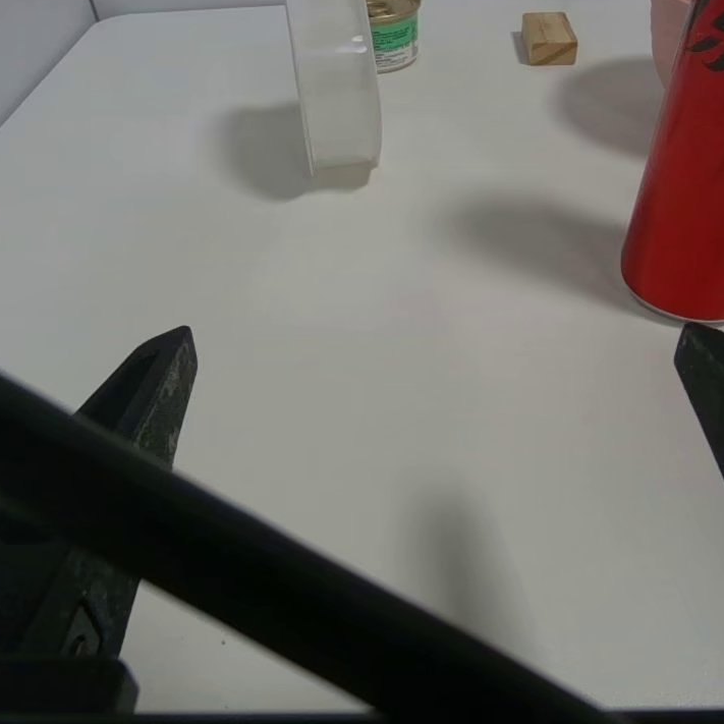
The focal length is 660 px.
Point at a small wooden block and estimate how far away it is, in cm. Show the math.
Location: (549, 38)
Edge pixels: (521, 38), (575, 38)
Apparent size = 575 − 521 = 54 px
Real size ≈ 3.5 cm
Depth = focal length × real size ÷ apparent size = 660 × 3.5 ÷ 54 = 42.8 cm
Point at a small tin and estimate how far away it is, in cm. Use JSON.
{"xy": [404, 45], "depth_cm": 43.6}
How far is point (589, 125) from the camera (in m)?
0.373
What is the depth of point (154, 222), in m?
0.327
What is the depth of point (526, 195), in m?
0.324
